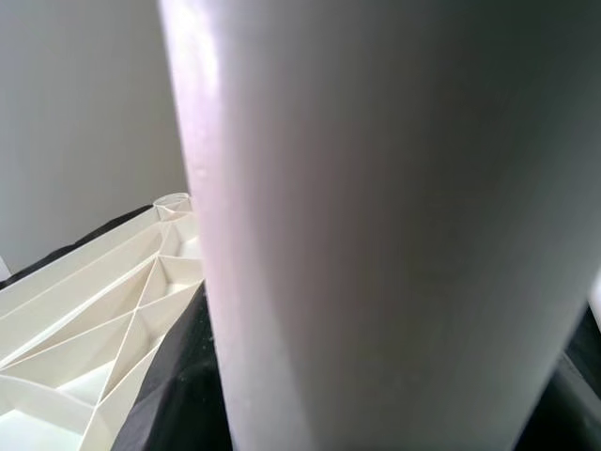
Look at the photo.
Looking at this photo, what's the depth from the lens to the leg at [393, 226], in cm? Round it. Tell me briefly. I'd estimate 5 centimetres.
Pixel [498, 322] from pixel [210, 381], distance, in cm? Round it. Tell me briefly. 5 centimetres
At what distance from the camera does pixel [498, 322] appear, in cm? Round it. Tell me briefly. Roughly 5 centimetres.
